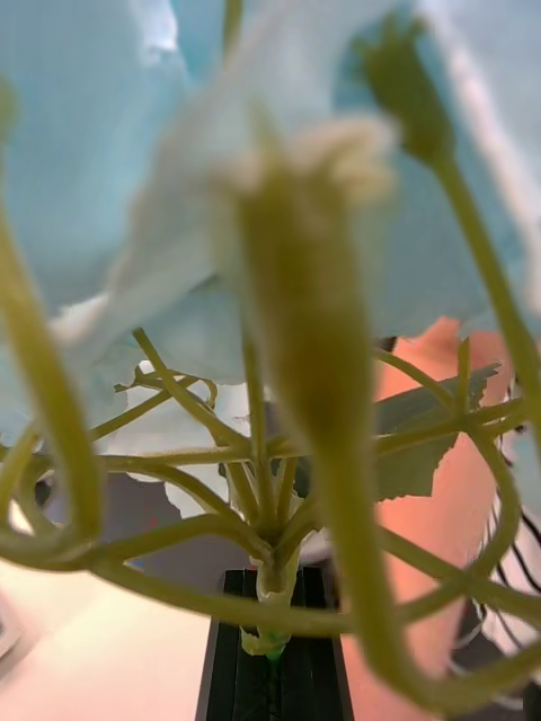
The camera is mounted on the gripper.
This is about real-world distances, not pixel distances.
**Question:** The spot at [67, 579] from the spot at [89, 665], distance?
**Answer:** about 0.179 m

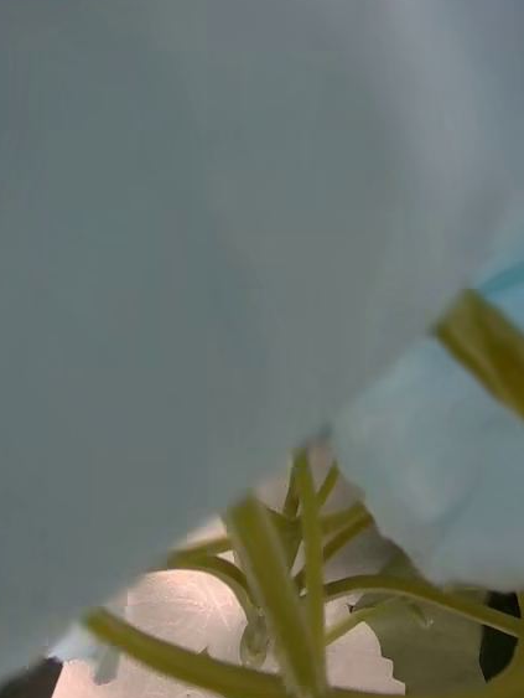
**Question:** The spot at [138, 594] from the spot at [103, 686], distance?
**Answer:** about 0.032 m

